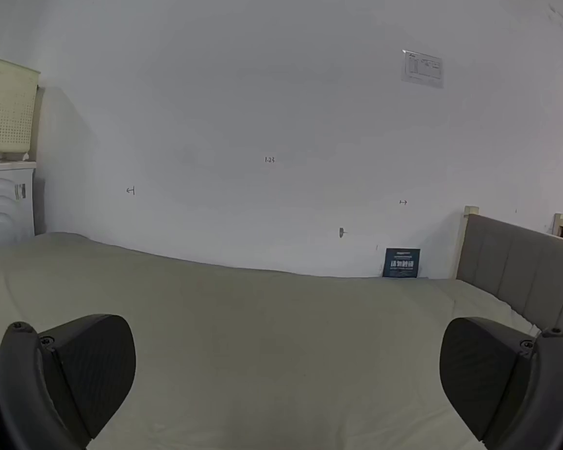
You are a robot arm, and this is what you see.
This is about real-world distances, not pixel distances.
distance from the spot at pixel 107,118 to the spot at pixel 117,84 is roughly 17.4 cm
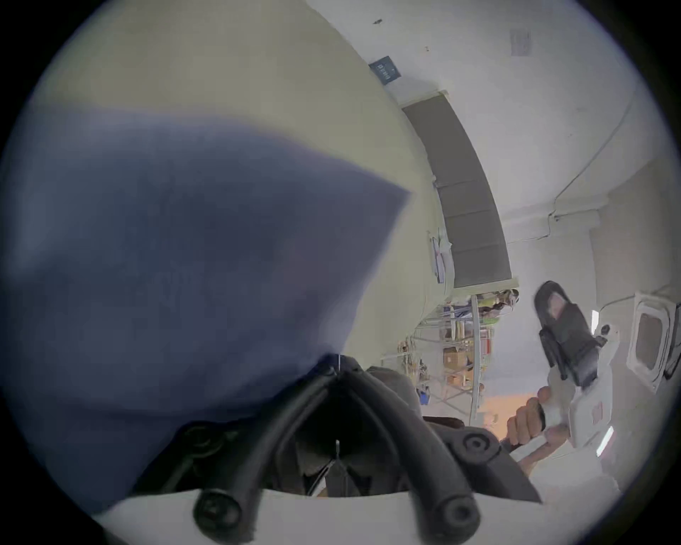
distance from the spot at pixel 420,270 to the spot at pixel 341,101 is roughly 36.8 cm
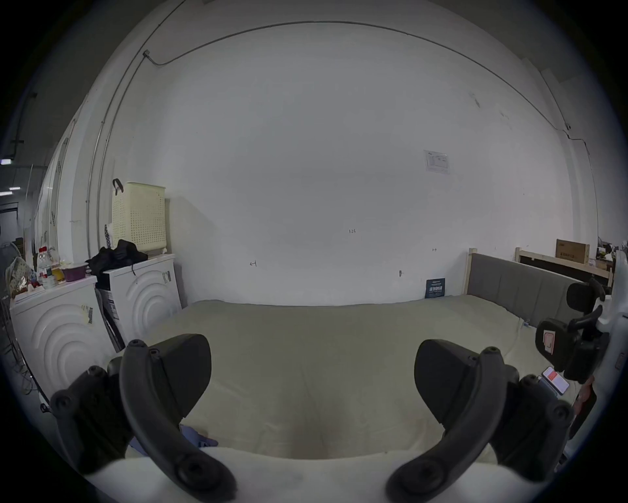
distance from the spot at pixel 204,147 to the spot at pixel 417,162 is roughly 153.6 cm
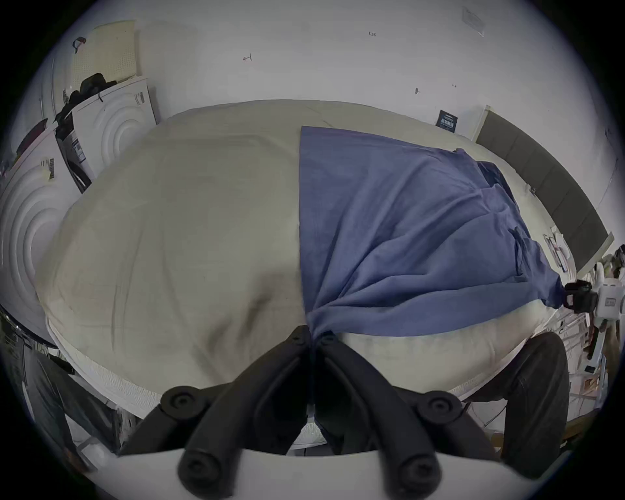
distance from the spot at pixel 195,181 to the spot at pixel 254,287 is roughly 22.0 cm
